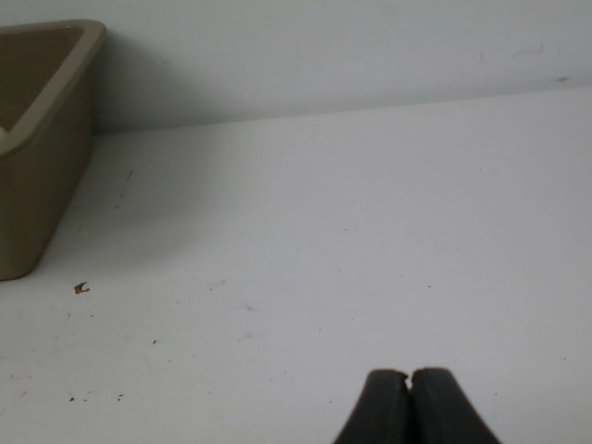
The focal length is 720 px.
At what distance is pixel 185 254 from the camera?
17.57 inches

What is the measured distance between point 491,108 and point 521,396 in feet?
0.999

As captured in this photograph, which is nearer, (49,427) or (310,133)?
(49,427)

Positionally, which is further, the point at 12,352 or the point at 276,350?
the point at 12,352

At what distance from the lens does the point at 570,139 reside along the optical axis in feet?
1.650

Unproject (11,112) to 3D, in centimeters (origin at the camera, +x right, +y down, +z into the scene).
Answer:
(-21.4, -8.3, 58.3)

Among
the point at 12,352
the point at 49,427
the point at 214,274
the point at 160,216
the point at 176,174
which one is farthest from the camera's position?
the point at 176,174

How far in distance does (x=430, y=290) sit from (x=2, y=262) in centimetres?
24.3

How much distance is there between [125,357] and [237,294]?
67mm

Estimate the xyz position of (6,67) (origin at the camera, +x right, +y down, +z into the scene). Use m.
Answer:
(-0.210, -0.113, 0.565)

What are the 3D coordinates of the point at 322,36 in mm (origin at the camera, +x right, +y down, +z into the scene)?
(21, -144, 564)

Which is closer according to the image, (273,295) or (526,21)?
(273,295)

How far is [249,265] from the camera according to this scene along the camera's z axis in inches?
16.90

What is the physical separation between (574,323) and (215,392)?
0.180 m

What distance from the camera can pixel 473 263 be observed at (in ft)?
1.309

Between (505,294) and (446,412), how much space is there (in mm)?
293

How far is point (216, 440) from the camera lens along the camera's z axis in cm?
32.3

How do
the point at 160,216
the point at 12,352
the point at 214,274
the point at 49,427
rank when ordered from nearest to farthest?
the point at 49,427, the point at 12,352, the point at 214,274, the point at 160,216

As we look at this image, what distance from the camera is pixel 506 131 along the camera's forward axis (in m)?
0.527

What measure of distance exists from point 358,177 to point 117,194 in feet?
0.549

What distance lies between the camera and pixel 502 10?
0.547 meters

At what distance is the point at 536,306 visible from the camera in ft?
1.188

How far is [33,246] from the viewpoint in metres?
0.443
